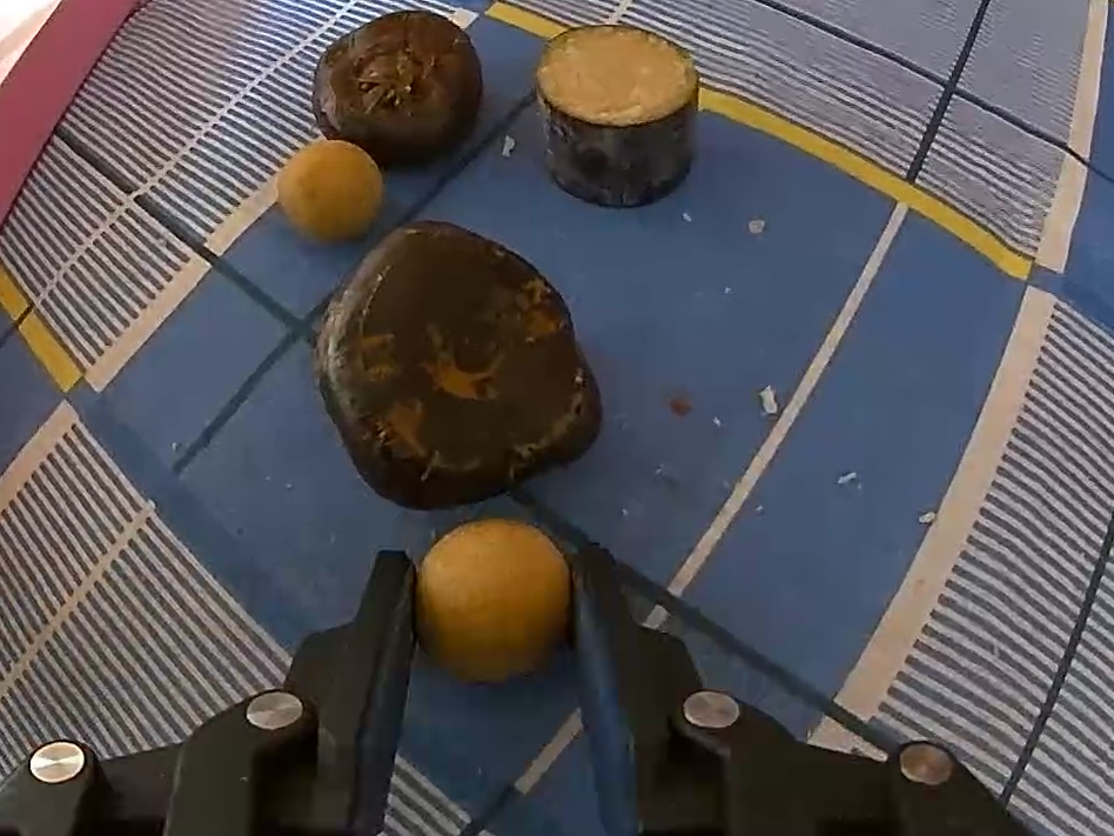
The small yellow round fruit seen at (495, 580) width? approximately 2.4cm
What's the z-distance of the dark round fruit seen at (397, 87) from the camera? approximately 15.5cm
